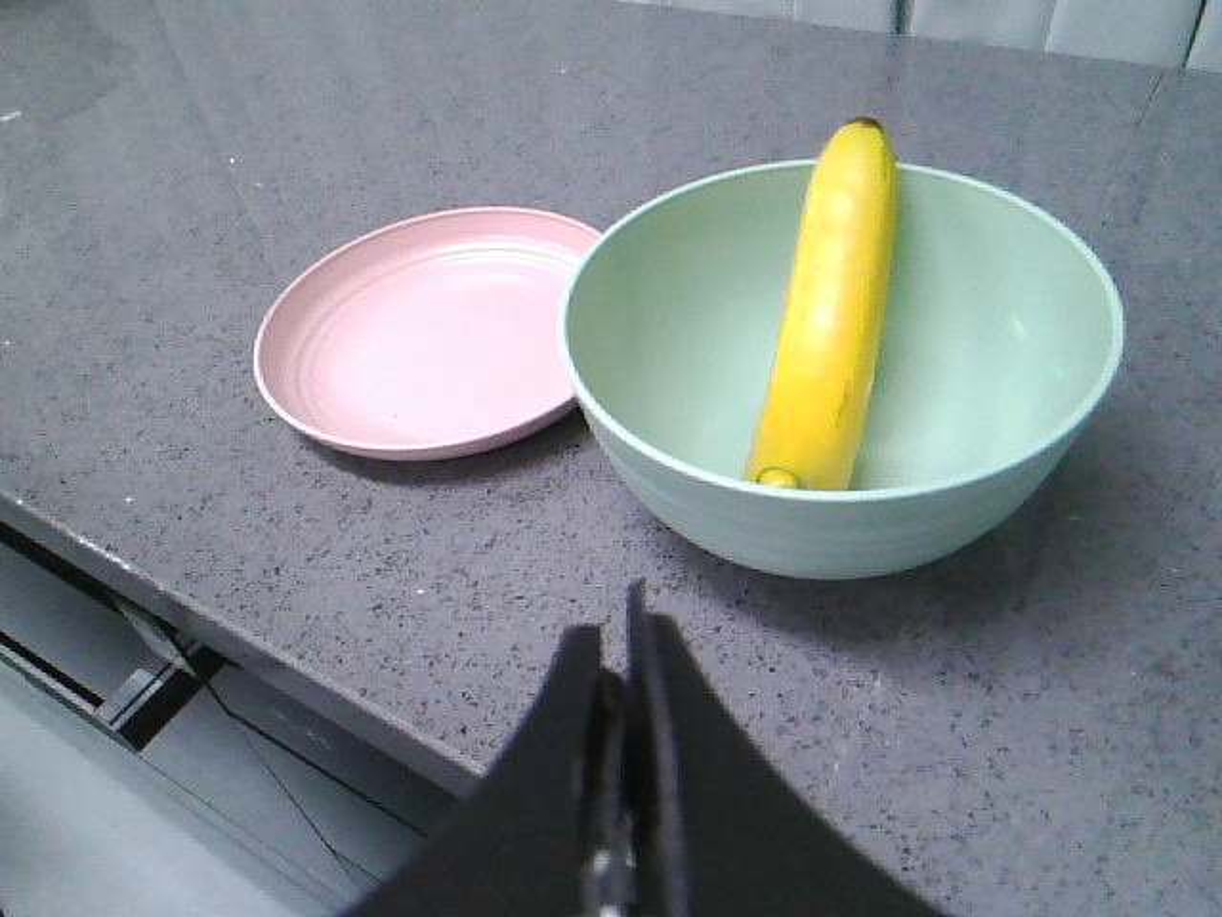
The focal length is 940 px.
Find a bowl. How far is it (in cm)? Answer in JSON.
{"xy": [1003, 329], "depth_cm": 38.4}
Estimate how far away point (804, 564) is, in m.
0.31
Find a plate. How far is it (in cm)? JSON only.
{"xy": [409, 348], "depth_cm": 50.1}
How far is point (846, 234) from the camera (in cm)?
37.0
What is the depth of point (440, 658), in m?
0.36
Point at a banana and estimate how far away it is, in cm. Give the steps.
Location: (812, 419)
Opposite edges: (788, 294), (883, 315)
Apparent size = √((883 - 788)² + (315 - 294)²) = 97 px
True size ≈ 3.8 cm
Distance = focal length · true size / apparent size = 940 · 3.8 / 97 = 36.8 cm
